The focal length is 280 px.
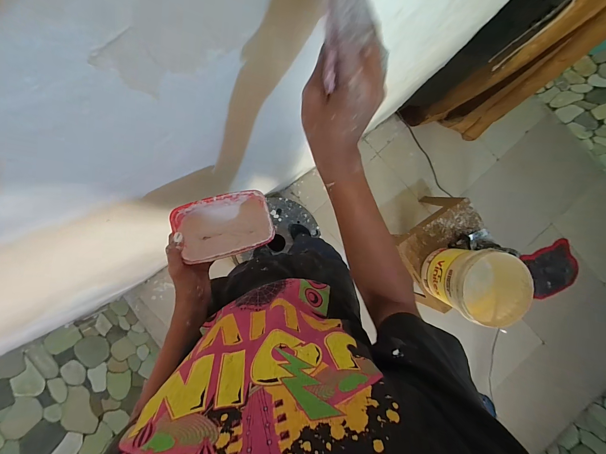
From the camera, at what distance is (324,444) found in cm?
19.8

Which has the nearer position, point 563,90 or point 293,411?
point 293,411

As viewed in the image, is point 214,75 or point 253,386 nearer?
point 253,386

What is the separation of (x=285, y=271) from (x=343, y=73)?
15.02 inches

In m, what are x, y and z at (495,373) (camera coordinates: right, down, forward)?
(1.442, 1.101, 2.114)

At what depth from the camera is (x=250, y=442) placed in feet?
0.684

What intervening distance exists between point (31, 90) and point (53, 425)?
1414mm

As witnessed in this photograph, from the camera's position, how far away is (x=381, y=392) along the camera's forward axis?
23.4 centimetres

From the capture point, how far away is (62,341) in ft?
4.273

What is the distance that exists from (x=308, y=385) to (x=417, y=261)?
4.580 ft

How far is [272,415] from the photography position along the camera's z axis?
22.2 cm

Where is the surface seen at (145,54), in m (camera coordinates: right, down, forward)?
(-0.132, -0.144, 0.237)

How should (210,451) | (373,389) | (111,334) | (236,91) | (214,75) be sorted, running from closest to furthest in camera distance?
(210,451)
(373,389)
(214,75)
(236,91)
(111,334)

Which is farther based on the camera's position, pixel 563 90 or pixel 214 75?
pixel 563 90

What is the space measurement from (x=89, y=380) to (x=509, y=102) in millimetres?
2434

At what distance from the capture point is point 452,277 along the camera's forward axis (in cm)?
122.6

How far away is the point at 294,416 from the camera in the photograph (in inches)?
8.58

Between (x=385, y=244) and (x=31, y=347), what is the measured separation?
1532mm

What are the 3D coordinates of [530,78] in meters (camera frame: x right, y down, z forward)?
(1.017, -0.664, 1.259)

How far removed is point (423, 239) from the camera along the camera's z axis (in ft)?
4.898

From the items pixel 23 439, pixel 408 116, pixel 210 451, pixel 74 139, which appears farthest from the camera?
pixel 408 116

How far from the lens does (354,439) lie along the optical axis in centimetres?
20.0

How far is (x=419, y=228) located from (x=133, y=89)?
4.814 feet
